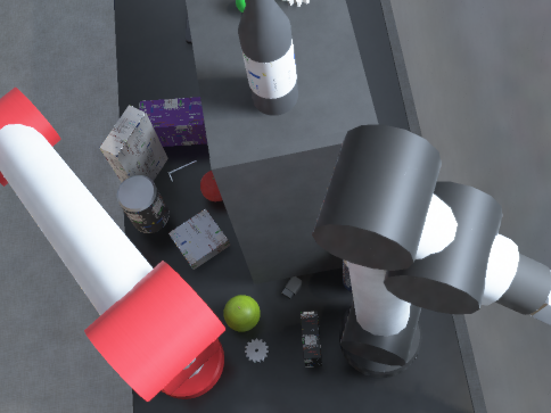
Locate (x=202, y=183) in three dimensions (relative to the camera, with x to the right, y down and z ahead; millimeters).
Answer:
(-139, -43, 1385)

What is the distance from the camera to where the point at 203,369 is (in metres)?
1.250

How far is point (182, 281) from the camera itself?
75.5cm

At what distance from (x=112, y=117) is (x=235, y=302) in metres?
1.427

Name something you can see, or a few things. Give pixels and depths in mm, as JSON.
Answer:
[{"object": "box", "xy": [199, 239], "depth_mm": 1358}, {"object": "can", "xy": [142, 204], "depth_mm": 1307}]

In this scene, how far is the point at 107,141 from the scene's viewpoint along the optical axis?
50.79 inches

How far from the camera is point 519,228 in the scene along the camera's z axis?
4.816ft

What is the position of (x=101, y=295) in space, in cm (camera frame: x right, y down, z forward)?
(-19.2, 9.8, 80.0)

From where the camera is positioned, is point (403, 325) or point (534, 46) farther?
point (534, 46)

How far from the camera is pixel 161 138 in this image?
1.449 metres

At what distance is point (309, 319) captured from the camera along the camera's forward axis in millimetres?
1235

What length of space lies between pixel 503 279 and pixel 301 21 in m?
0.441

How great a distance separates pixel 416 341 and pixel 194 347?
580 mm

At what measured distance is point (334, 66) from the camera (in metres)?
0.968

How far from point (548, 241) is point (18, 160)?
0.901 meters

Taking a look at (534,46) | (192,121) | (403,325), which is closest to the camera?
(403,325)

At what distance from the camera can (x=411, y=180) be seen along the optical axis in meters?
0.728
